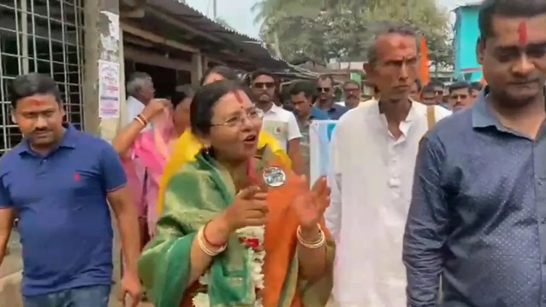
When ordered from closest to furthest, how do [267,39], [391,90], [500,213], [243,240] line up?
[500,213] → [243,240] → [391,90] → [267,39]

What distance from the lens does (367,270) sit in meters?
3.69

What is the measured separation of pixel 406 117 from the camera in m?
3.69

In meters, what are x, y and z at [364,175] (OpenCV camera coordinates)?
(0.43, 0.10, 3.73)

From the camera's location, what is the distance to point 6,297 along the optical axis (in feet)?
17.9

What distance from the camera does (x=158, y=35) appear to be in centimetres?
941

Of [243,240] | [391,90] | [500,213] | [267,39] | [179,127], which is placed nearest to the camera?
[500,213]

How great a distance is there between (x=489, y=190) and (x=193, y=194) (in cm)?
110

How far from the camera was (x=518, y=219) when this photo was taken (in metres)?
2.20

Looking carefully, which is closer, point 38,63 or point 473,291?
point 473,291

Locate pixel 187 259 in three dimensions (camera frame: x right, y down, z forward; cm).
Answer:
(-29, 36, 272)

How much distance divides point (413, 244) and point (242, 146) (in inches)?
33.0

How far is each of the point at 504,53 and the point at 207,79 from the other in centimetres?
239

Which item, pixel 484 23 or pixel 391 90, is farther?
pixel 391 90

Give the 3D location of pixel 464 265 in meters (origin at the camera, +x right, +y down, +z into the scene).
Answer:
(0.55, 0.32, 2.28)

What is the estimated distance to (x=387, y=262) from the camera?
11.9 feet

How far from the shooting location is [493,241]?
7.27 ft

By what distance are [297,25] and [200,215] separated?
34230 millimetres

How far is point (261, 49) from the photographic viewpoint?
14844 millimetres

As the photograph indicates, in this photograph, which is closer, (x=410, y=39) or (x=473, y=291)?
(x=473, y=291)

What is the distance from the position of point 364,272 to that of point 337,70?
22.7 meters

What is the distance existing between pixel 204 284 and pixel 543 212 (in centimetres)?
123

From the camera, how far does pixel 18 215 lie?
3.88m
